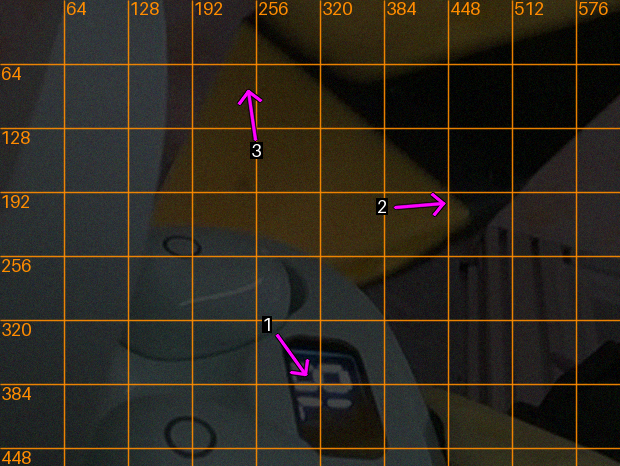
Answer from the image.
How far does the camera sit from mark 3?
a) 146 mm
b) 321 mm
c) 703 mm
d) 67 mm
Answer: a) 146 mm
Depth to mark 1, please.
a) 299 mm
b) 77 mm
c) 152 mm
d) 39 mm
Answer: b) 77 mm
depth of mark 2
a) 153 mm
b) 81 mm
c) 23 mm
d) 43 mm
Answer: a) 153 mm
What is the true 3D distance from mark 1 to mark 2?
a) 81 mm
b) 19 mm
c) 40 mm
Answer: a) 81 mm
